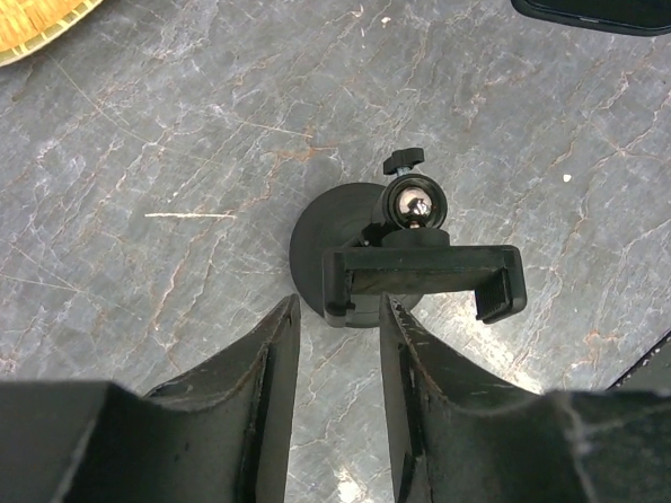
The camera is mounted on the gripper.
The depth of pixel column 628, row 52 is 0.381 m.
The range from the camera to pixel column 320, row 335 is 0.340 m.
From the viewpoint of this photo, pixel column 372, row 434 is 0.333 m away.
